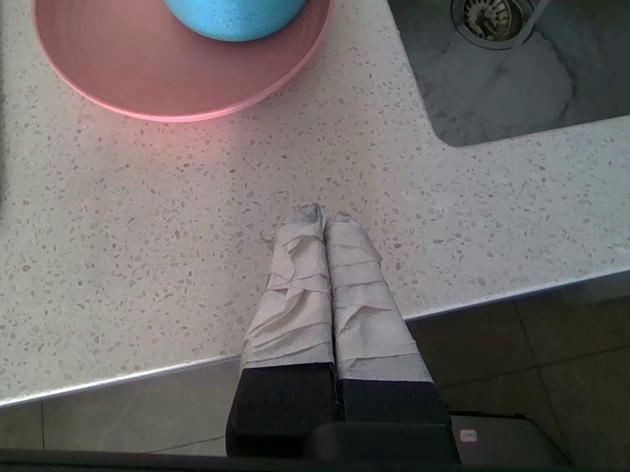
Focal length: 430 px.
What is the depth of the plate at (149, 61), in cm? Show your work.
True size ~ 16.6 cm
Edges: (48, 61), (308, 61)
Apparent size = 308 - 48 = 260 px
Distance = focal length * true size / apparent size = 430 * 16.6 / 260 = 27.5 cm
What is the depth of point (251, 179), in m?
0.284
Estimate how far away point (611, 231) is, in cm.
27.1
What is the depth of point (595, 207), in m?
0.276
